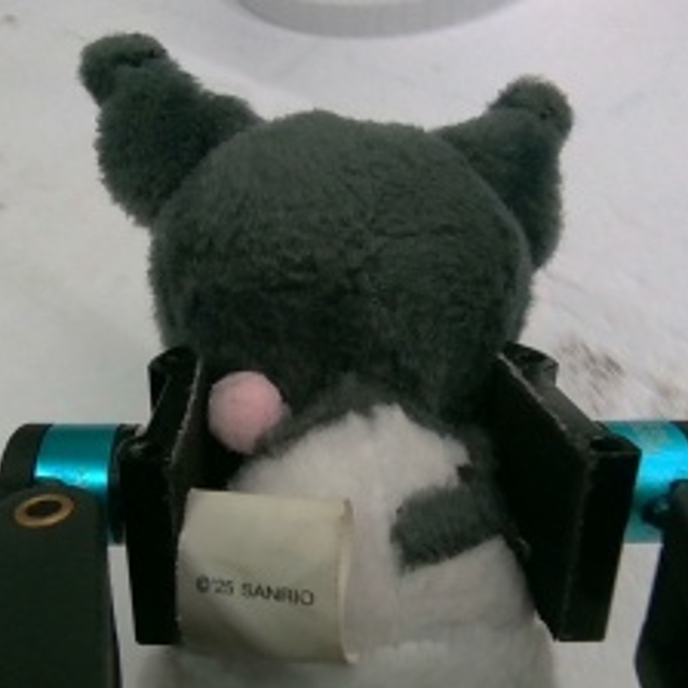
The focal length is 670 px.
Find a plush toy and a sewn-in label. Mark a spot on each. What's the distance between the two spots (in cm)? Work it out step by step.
Plush toy: at (354, 238), depth ~ 7.6 cm
Sewn-in label: at (265, 545), depth ~ 6.7 cm
Difference in the image plane ~ 3.4 cm
Depth difference = 7.6 - 6.7 = 0.9 cm
Total distance = sqrt(difference in the image plane**2 + depth difference**2) = sqrt(3.4**2 + 0.9**2) = 3.5 cm
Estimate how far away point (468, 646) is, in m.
0.07
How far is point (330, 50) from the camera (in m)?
0.29
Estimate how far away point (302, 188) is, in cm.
7.9
